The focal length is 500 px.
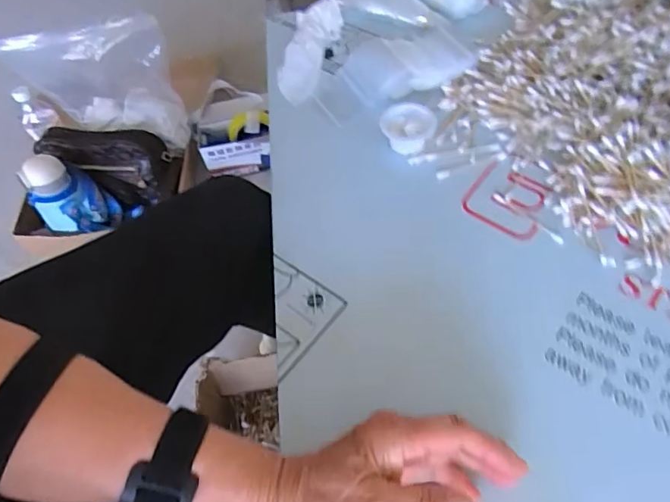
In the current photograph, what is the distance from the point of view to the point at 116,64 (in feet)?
3.109

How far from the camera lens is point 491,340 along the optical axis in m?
0.395

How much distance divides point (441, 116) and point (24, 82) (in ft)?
2.864

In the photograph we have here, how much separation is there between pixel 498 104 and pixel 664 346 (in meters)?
0.277

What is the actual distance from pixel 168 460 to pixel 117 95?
927mm

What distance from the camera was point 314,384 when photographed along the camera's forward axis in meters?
0.384

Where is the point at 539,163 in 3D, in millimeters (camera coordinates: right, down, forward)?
(190, -81, 455)

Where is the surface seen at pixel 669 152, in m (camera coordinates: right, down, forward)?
(0.284, -0.084, 0.411)

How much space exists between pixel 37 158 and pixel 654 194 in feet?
3.140

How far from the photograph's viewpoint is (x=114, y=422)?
0.272 meters

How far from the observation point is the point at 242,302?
646 millimetres

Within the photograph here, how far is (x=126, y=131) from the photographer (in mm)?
1001

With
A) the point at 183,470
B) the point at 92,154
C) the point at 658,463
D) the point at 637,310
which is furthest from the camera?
the point at 92,154

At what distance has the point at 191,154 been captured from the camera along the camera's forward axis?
1088 mm

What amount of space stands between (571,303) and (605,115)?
0.186m

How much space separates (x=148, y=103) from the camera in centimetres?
102.3

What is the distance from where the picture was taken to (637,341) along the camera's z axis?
37.1 centimetres

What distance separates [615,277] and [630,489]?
0.158 meters

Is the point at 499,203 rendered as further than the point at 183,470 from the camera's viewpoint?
Yes

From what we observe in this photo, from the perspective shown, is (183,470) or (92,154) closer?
(183,470)

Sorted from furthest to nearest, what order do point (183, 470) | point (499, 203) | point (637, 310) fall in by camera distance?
point (499, 203) > point (637, 310) > point (183, 470)

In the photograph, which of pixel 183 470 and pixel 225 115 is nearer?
pixel 183 470

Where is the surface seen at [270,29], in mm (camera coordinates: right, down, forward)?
(-85, -292, 656)
